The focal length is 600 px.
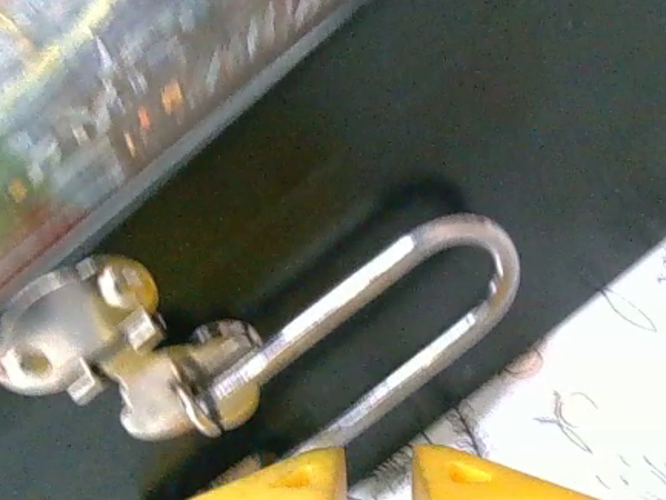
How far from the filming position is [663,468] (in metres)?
0.10

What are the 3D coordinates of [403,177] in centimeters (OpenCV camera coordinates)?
(1.0, -1.1, 8.8)

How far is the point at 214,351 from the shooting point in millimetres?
88

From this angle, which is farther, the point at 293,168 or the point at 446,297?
the point at 446,297

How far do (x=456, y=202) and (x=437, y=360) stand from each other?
3.2 centimetres

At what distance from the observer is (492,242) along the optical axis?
0.10 meters

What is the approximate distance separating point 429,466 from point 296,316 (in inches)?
1.20

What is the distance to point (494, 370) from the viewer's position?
0.12 m

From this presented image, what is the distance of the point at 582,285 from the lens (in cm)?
11.8

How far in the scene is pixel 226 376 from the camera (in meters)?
0.09

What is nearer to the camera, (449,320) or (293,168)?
(293,168)

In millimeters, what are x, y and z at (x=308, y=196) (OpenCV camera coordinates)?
(-3, -7, 84)

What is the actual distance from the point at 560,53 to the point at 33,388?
0.09 meters

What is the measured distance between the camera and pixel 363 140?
3.24 inches

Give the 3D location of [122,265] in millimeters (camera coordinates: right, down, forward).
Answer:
(-26, 2, 77)

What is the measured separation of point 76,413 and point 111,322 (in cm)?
2.2

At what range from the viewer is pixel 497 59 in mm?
83

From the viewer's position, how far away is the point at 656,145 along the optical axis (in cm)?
10.3

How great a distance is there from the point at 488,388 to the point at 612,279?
3.5 centimetres

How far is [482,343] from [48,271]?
0.257ft

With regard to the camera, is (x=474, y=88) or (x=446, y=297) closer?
(x=474, y=88)
